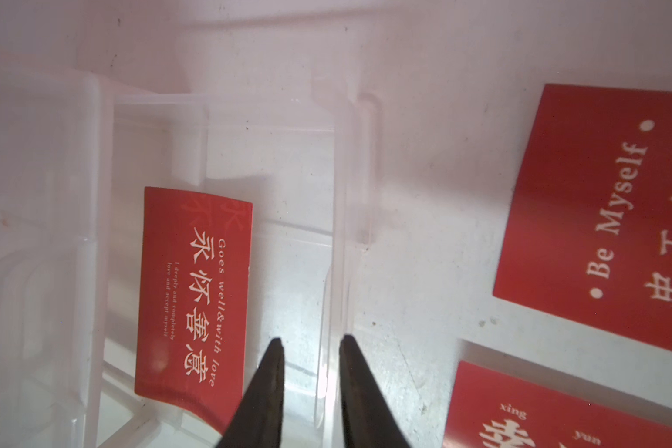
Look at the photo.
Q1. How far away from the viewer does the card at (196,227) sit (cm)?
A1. Roughly 19.2 centimetres from the viewpoint.

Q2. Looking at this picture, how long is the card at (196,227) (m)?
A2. Looks like 0.139 metres.

